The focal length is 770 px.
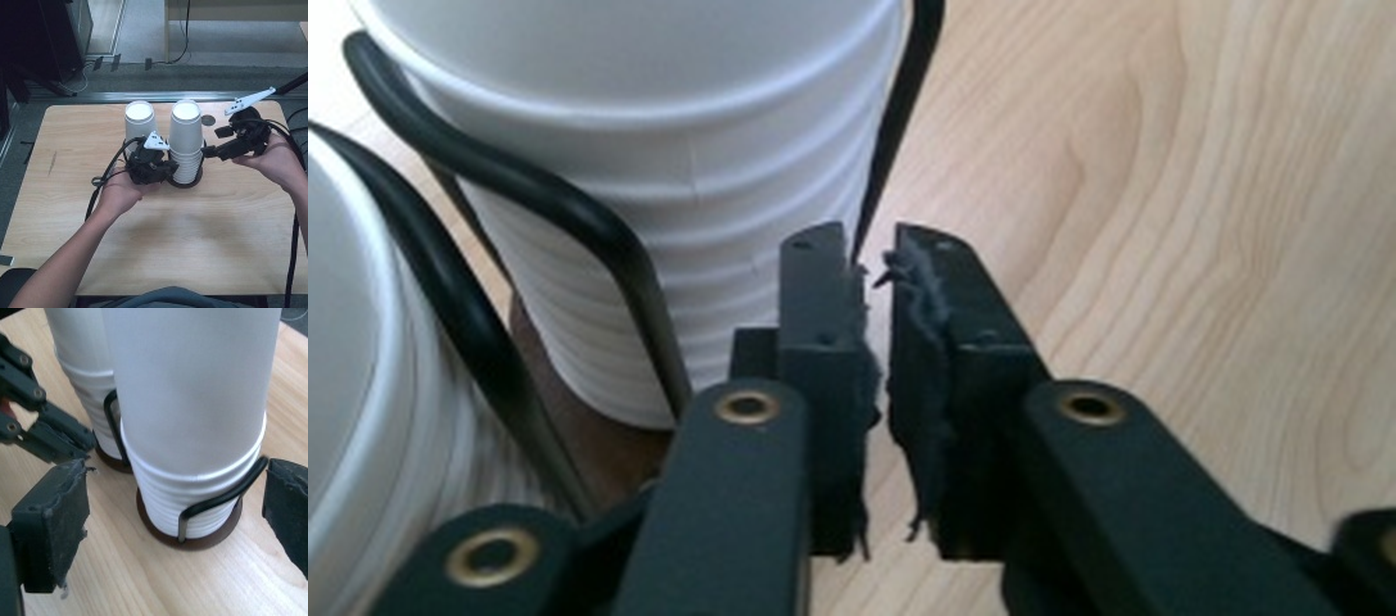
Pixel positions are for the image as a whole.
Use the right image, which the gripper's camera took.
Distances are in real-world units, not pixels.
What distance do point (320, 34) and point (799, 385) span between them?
302mm

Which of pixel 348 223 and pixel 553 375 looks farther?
pixel 553 375

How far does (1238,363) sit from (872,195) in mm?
143

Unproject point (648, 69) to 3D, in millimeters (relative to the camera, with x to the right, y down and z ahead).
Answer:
(-26, -31, 95)

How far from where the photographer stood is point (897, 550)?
21.6 centimetres

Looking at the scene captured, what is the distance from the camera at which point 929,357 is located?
83 millimetres

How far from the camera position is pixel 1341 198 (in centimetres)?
29.6

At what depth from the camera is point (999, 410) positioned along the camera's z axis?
8.0 centimetres

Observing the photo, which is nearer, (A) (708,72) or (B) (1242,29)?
(A) (708,72)

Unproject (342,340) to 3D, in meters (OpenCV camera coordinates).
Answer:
(-0.053, 0.003, 0.075)

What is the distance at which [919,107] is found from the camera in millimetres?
292

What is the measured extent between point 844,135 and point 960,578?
0.139 meters

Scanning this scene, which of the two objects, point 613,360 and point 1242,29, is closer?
point 613,360

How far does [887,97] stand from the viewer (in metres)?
0.171

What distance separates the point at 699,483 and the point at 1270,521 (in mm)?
223

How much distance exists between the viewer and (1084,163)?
0.289 m

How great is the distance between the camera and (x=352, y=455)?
7.6 cm
